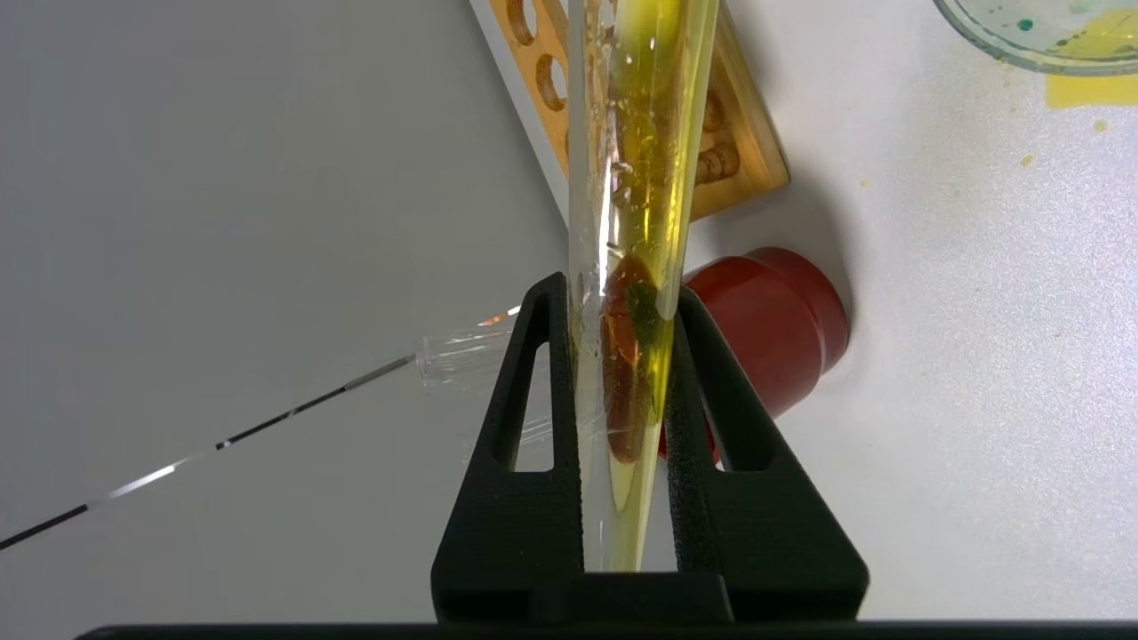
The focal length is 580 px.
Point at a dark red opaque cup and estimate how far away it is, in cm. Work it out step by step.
Position in the image: (768, 296)
Endpoints: (741, 256), (818, 378)
Span in pixels = √((818 − 741)² + (378 − 256)²) = 144 px
Real span ≈ 6.4 cm
Depth = focal length × real span ÷ span in pixels = 580 × 6.4 ÷ 144 = 25.8 cm
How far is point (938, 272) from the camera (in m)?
0.220
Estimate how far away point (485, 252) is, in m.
0.431
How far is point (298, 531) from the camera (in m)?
0.362
